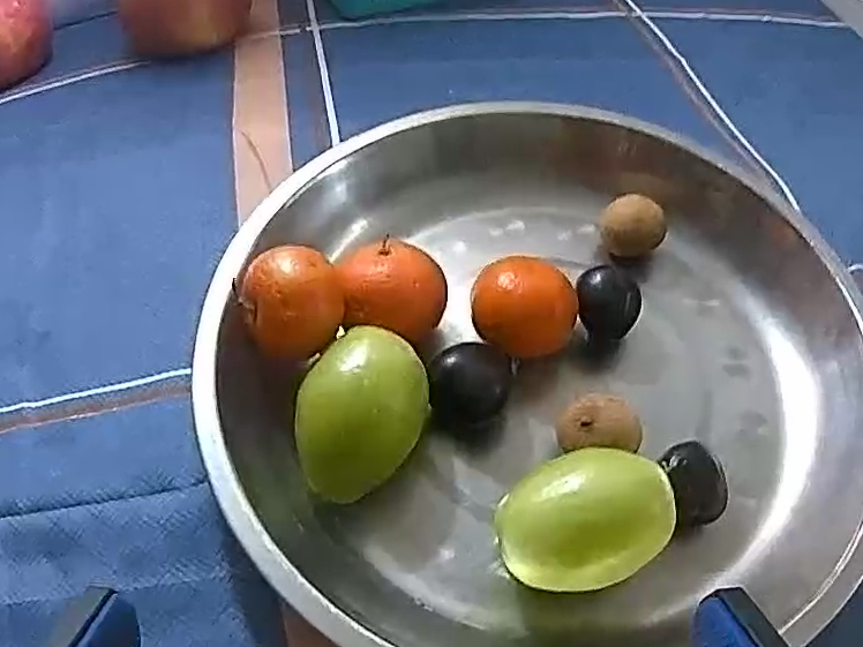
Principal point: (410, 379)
Please state where the dark plum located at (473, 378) is relative to the camera as three numbers (x, y, z) in m, using axes x forward, y right, z down.
Answer: (0.223, 0.020, -0.006)
